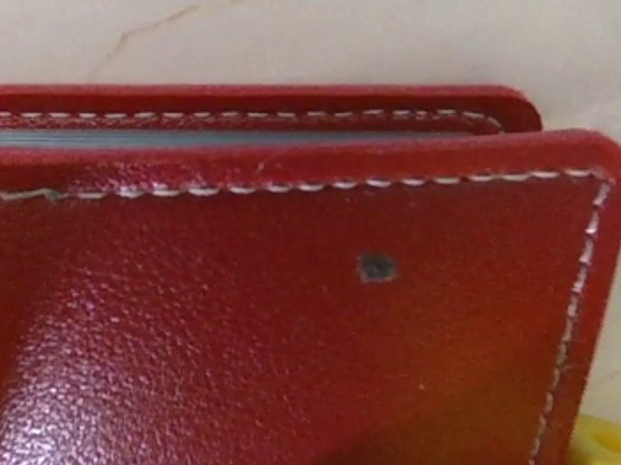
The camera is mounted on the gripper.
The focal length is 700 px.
Tell me the distance between the camera and the surface at (466, 381). Measure in centimetres. No need to be exact. Answer in a sentence.
Answer:
The surface at (466, 381) lies at roughly 7 centimetres from the camera.
Quick one: depth of the surface at (48, 105)? Measure in centimetres. No need to be exact. Answer in a sentence.
Answer:
The distance between the camera and the surface at (48, 105) comes out to 7 centimetres.
How far away from the viewer does the surface at (135, 126) sit? Measure in centimetres. No need to be exact. Answer in a sentence.
Answer:
The surface at (135, 126) lies at roughly 7 centimetres from the camera.
The surface at (48, 105) is how far from the surface at (135, 126)? Measure in centimetres. No need to be exact. Answer in a sentence.
Answer:
Going straight from the surface at (135, 126) to the surface at (48, 105) covers 1 centimetre.
